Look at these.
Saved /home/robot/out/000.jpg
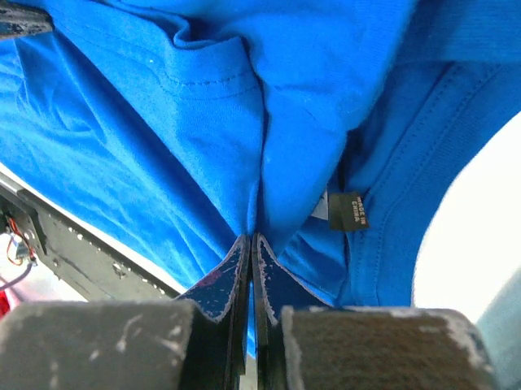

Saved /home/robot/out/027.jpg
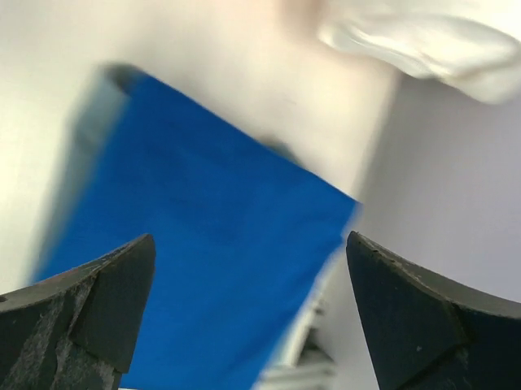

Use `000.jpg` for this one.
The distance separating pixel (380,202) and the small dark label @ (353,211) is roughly 11mm.
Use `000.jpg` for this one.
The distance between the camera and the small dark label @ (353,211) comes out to 121mm.
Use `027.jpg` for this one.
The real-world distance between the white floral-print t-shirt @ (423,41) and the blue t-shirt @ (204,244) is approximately 245mm.
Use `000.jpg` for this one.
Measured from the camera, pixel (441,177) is 110mm away.
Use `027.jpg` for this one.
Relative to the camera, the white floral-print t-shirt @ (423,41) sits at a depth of 238mm.
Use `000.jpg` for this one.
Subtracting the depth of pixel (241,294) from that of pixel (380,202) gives 40mm.
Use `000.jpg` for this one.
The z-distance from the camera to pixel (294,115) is 118mm.
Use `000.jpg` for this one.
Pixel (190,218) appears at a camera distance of 165mm.
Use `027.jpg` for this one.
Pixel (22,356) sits 64mm from the camera.
